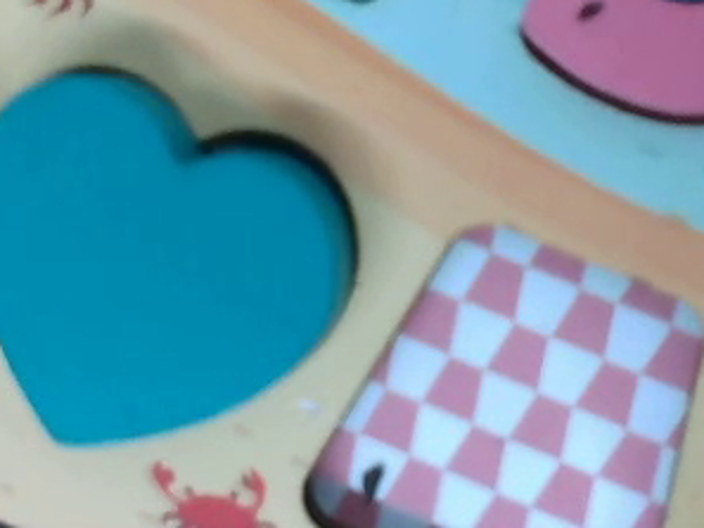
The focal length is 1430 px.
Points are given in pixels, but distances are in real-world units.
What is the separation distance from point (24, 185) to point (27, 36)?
1.0cm

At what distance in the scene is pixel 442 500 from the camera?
10.1 centimetres

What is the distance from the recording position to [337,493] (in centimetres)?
10.2

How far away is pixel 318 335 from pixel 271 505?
15 millimetres

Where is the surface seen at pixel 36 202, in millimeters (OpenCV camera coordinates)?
(-21, -4, 96)

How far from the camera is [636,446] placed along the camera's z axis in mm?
98

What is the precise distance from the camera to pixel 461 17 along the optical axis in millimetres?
92

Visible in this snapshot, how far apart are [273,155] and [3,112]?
0.059 feet

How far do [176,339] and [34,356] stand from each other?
1.0 cm

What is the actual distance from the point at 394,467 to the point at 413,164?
0.02 metres

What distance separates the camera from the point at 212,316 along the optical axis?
0.313 ft

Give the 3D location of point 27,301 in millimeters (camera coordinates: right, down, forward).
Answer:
(-22, 3, 98)

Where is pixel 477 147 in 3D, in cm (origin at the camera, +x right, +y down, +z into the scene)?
(0.8, -0.8, 9.4)

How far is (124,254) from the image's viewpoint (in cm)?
9.6

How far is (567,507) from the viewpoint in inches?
3.92

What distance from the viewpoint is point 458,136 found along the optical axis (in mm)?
94

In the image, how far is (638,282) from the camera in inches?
3.75
